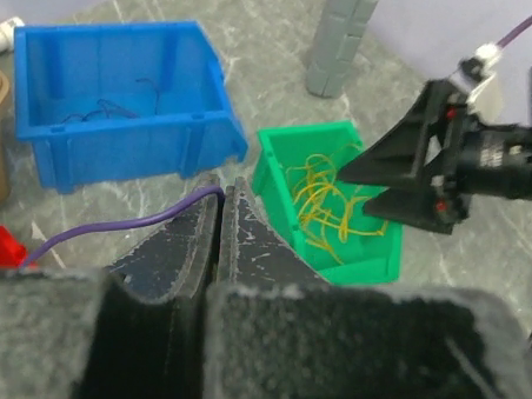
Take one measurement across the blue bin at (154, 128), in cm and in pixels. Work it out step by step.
Real span ≈ 17.6 cm
Edge pixels: (128, 24), (132, 178)
Span in pixels = √((132 − 128)² + (178 − 24)²) = 154 px
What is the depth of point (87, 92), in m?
0.63
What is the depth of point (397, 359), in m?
0.03
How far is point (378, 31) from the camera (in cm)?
88.8
